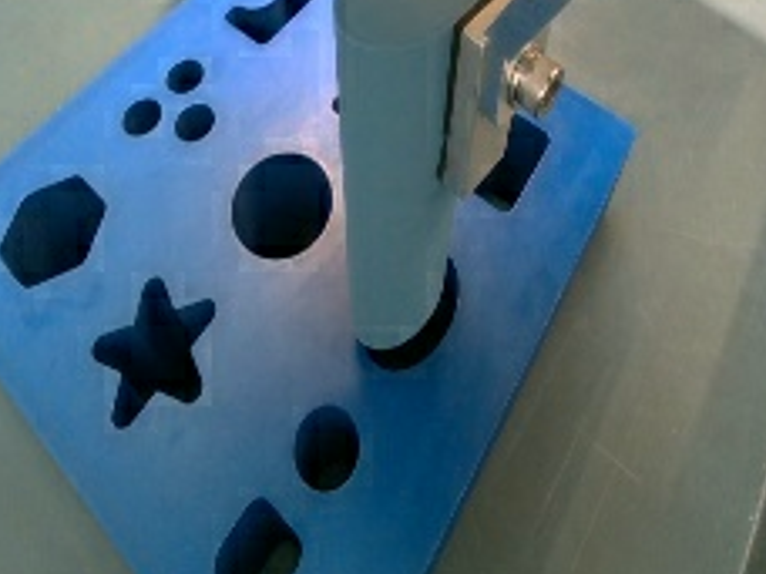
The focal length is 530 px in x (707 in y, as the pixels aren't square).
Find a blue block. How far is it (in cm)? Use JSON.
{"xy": [220, 478], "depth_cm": 17.5}
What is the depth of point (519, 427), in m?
0.231
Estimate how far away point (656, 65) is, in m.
0.333
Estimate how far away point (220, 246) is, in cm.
21.6
